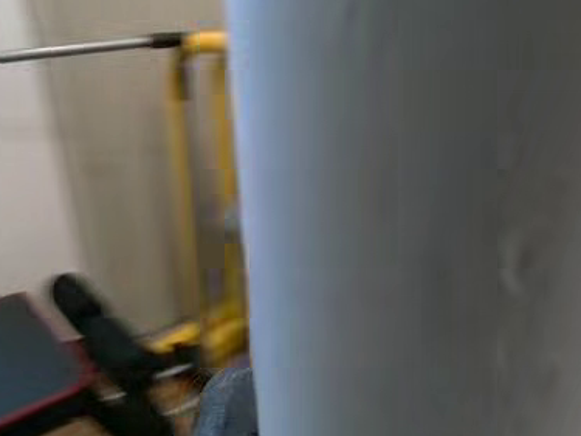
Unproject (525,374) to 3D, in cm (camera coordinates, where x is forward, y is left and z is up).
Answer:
(4.8, -1.8, -1.2)

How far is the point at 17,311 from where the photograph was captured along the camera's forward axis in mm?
858

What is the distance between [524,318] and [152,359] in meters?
0.742

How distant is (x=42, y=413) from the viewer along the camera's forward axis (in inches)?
26.60

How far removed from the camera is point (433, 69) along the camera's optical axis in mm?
42

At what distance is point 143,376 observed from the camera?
73.6 cm

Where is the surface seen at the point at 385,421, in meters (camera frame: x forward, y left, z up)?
(0.050, -0.008, -0.016)

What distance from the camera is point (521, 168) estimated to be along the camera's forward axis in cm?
4.3

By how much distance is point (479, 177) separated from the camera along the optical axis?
1.72 inches

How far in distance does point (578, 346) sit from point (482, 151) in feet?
0.059

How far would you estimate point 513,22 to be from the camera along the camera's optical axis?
4.1 cm

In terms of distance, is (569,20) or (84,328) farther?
(84,328)

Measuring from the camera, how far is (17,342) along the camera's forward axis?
0.806m

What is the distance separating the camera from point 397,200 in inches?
1.76

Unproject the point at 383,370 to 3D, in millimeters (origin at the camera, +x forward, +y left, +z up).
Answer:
(49, -7, -12)
